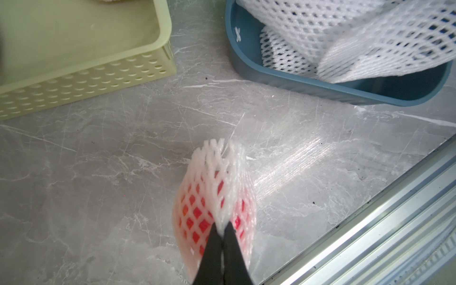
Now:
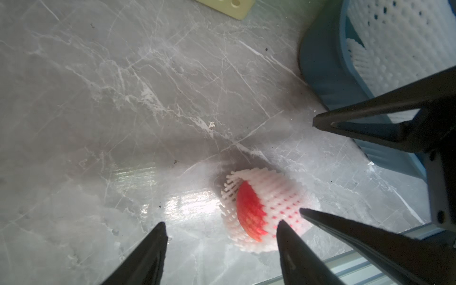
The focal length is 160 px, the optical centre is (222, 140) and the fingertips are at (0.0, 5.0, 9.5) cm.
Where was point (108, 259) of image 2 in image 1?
[172, 280]
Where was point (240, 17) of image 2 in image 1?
[174, 72]
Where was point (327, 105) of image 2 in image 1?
[279, 86]
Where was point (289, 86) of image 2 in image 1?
[239, 92]
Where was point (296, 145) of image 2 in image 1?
[270, 133]
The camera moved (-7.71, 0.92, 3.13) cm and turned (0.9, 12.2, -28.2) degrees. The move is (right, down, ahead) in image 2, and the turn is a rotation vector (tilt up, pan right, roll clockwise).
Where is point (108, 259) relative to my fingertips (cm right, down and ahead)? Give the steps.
In image 1: (172, 280)
Lens distortion: small, but non-square pixels can throw off triangulation
Depth by eye ≈ 15.8 cm
Right of the camera ≈ -11.3 cm
Down from the camera ≈ 11.1 cm
From the fingertips = (right, down, depth) - fingertips = (-11.3, 11.1, 15.8) - (0.0, 5.0, 9.5) = (-11.3, 6.1, 6.3) cm
Would closing now pinch that exact spot? no
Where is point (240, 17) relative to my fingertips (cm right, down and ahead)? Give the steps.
In image 1: (174, 72)
Lens distortion: small
Without the rotation = (174, 72) rotated by (-0.9, -12.2, 28.2) degrees = (177, 47)
Parallax in x = 177 - 240 = -63 px
Pixels from centre = 177 - 222 = -45 px
Depth = (focal length × move right - pixels from centre × move ahead) / parallax = (160 × (-7.71) - (-45) × 3.13) / (-63) = (-1233.6 - (-140.85)) / (-63) = -1092.75 / (-63) = 17.3 cm
Right of the camera ≈ 1.9 cm
Down from the camera ≈ -12.5 cm
From the fingertips = (right, down, depth) - fingertips = (1.9, -12.5, 17.3) - (0.0, 5.0, 9.5) = (1.9, -17.5, 7.8) cm
Would closing now pinch that exact spot? no
